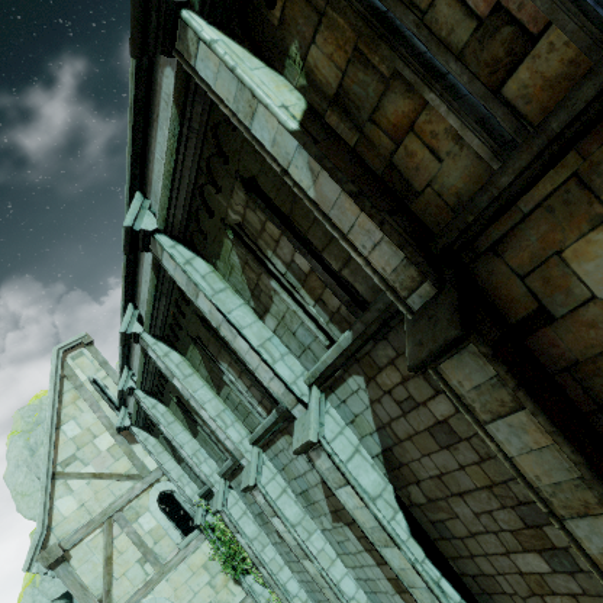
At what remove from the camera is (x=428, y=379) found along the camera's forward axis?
5476 mm

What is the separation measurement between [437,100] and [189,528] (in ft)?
80.5

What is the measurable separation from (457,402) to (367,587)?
22.4ft

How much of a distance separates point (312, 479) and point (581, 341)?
6369 mm

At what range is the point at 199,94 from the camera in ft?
19.6

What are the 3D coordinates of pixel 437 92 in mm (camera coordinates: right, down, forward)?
(1153, -1739, 4088)

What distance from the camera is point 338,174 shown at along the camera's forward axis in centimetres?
465

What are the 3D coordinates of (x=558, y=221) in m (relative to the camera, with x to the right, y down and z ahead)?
(2.08, -0.63, 3.75)

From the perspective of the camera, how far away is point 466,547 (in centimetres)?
616

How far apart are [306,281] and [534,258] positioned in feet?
10.3

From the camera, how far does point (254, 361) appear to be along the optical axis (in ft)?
25.3

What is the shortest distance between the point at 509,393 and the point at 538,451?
62 centimetres

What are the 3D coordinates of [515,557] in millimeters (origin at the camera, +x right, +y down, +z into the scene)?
(2742, 3285, 5498)

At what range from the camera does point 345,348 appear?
6.25m

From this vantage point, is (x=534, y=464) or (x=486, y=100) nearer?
(x=486, y=100)

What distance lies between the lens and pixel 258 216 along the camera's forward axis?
6505 mm

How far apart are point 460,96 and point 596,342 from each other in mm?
2410

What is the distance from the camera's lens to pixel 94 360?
60.3ft

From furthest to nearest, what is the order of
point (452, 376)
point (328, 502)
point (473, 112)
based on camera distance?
point (328, 502)
point (452, 376)
point (473, 112)

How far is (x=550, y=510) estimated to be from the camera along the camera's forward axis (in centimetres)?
418

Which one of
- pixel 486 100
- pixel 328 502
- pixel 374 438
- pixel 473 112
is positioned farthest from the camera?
pixel 328 502

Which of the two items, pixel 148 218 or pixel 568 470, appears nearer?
pixel 568 470

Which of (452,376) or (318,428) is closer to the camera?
(452,376)
